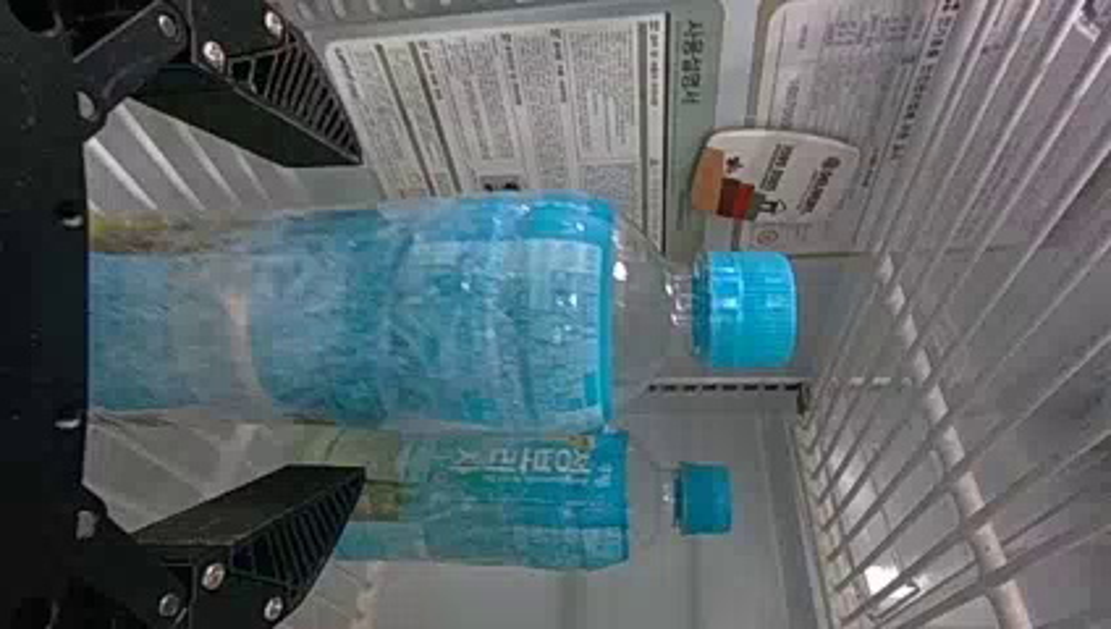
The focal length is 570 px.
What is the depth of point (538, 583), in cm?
37.4
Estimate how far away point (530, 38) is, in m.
0.221
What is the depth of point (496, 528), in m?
0.237
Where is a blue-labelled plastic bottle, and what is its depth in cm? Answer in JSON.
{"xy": [491, 313], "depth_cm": 12.6}
